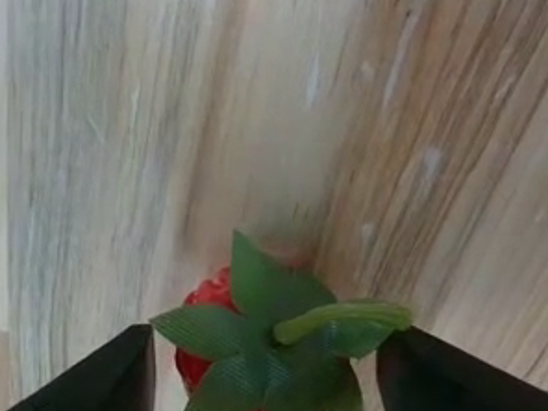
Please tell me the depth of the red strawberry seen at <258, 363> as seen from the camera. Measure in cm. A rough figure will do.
10

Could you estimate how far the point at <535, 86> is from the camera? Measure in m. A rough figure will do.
0.10

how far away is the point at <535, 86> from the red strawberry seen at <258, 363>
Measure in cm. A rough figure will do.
6

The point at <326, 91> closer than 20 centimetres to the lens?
yes

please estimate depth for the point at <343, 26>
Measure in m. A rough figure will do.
0.10

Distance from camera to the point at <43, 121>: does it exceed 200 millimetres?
no

